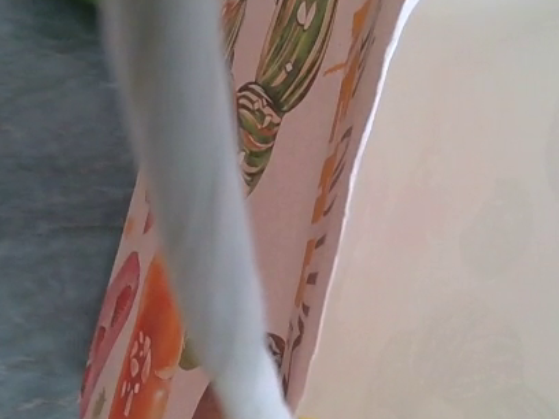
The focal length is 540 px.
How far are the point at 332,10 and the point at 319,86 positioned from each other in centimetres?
1.7

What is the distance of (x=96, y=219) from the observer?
0.353m

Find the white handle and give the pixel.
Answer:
[188,191]

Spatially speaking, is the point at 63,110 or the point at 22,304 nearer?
the point at 22,304

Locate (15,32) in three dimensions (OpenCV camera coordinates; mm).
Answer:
(-180, -121, 370)

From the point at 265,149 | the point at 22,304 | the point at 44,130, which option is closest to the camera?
the point at 265,149

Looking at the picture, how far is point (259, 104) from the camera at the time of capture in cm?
12.8

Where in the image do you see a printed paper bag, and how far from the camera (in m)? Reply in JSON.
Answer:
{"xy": [291, 122], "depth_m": 0.112}

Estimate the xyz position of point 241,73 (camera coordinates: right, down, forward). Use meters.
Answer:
(-0.010, -0.035, 0.143)

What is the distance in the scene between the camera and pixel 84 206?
353 millimetres

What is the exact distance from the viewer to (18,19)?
373mm

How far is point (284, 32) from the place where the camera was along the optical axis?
12.7 centimetres

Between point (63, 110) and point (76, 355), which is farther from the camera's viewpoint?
point (63, 110)

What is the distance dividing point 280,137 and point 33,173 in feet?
0.921

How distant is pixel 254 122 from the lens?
0.421 feet

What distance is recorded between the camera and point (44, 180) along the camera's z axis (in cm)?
34.8

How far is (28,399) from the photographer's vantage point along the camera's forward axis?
30.6 centimetres

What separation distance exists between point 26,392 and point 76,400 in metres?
0.028
